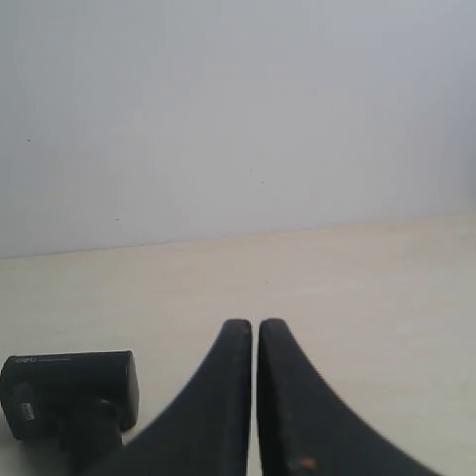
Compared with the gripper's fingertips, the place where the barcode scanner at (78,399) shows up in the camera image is lower.
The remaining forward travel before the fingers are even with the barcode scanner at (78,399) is 20 centimeters.
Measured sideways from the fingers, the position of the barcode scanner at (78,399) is 13 centimeters to the left.
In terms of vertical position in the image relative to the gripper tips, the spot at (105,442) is further down.
